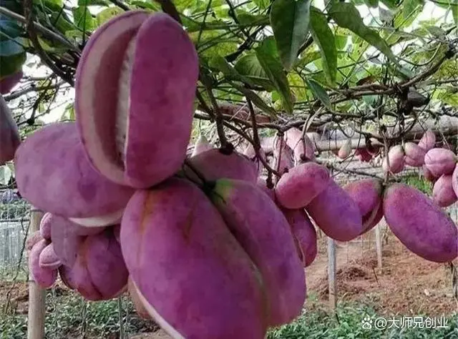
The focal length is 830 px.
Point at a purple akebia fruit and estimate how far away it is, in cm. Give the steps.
Pixel: (140, 101)
Edge pixels: (132, 186), (142, 11)
Size in pixels = sqrt((142 - 132)**2 + (186 - 11)**2) = 175 px
True size ~ 10.3 cm
Distance = focal length * true size / size in pixels = 830 * 10.3 / 175 = 48.9 cm
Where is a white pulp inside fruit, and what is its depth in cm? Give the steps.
Pixel: (124, 100)
Edge pixels: (120, 159), (133, 37)
Size in pixels = sqrt((133 - 120)**2 + (159 - 37)**2) = 123 px
True size ~ 7.6 cm
Distance = focal length * true size / size in pixels = 830 * 7.6 / 123 = 51.3 cm
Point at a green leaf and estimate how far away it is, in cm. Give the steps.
Pixel: (324, 43)
Edge pixels: (314, 7), (334, 82)
Size in pixels = sqrt((334 - 314)**2 + (82 - 7)**2) = 78 px
True size ~ 6.7 cm
Distance = focal length * true size / size in pixels = 830 * 6.7 / 78 = 71.3 cm
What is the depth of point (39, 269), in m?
0.86
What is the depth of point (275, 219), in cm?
52.1
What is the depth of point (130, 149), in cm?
48.9
